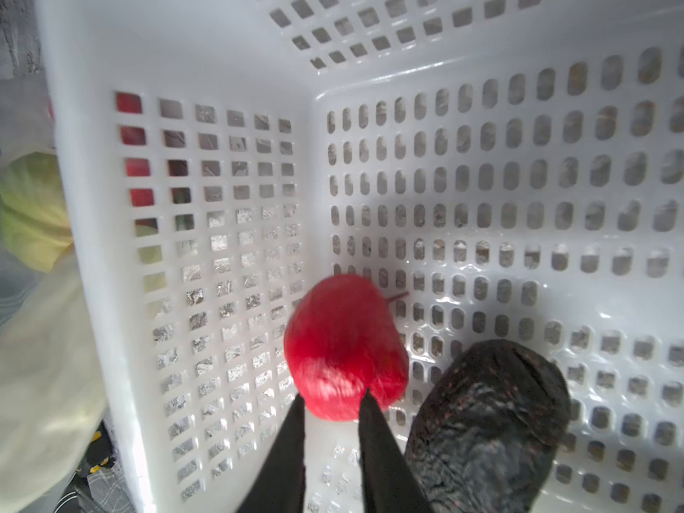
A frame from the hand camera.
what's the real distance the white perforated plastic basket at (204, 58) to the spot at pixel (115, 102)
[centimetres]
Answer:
About 3.7 cm.
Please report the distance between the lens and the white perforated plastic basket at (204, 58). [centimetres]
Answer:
Roughly 11.1 cm from the viewpoint.
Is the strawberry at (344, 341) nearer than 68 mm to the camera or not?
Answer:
nope
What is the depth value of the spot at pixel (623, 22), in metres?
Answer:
I'd say 0.096 m.
